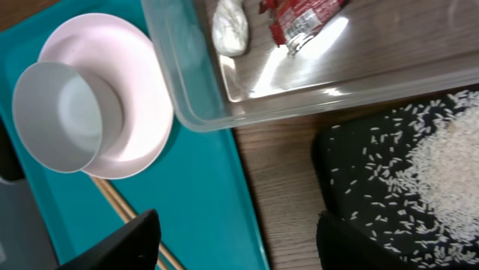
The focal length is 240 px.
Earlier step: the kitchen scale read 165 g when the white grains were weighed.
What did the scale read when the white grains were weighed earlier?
It read 165 g.

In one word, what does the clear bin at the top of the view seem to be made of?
Plastic

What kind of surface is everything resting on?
Everything seems to be resting on a brown surface with a wood grain.

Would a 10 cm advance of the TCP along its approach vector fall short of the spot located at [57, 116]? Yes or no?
Yes.

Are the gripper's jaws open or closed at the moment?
The gripper is open, with a wide gap between its two dark fingers.

